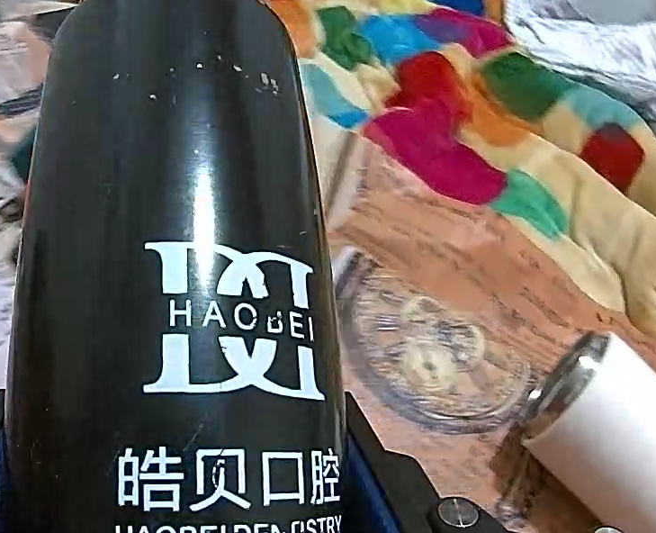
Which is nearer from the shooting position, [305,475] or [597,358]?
[305,475]

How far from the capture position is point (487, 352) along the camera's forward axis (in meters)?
0.364

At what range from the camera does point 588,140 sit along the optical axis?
2.207 ft

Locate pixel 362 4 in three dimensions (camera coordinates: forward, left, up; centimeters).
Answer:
(77.5, -7.1, 38.6)

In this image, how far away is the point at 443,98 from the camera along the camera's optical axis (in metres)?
0.648

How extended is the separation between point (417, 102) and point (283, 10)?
206mm

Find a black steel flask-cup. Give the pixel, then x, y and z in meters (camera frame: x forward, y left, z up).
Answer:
(176, 246), at (0.083, 0.023, 0.003)

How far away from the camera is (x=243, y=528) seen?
0.073 metres

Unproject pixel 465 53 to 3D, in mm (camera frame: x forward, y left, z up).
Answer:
(726, -207, 289)

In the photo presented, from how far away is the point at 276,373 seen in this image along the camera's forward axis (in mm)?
84

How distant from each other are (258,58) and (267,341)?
57 millimetres

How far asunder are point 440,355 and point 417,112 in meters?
0.342

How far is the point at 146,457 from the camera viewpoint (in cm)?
7.2

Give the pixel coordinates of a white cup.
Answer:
(635, 444)

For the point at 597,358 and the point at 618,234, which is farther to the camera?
the point at 618,234

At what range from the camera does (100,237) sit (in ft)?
0.268

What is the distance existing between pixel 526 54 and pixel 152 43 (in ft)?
2.661

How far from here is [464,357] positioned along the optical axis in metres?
0.358

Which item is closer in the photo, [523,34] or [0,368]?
[0,368]
